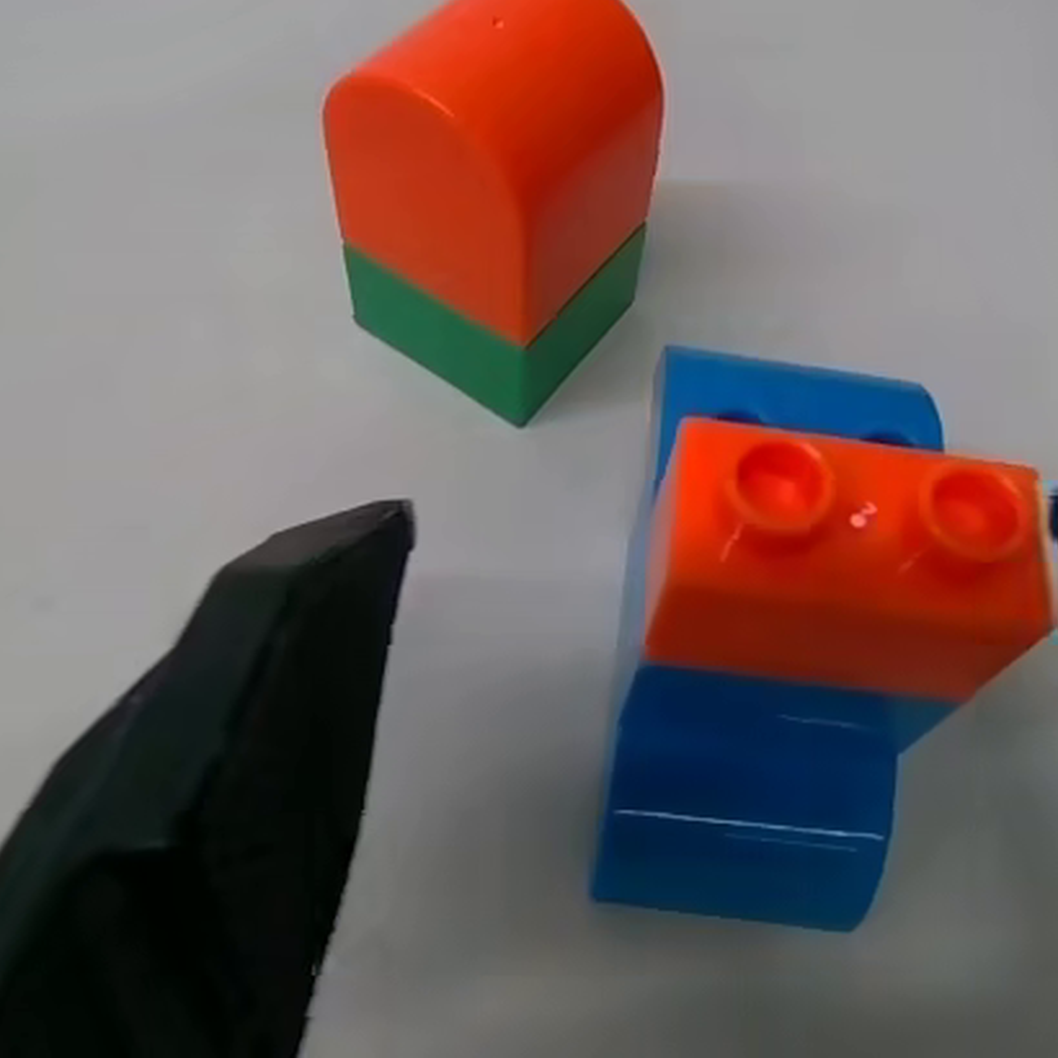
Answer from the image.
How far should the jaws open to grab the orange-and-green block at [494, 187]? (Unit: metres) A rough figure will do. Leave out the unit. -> 0.06
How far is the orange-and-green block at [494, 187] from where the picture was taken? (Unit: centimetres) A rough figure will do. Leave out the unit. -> 12
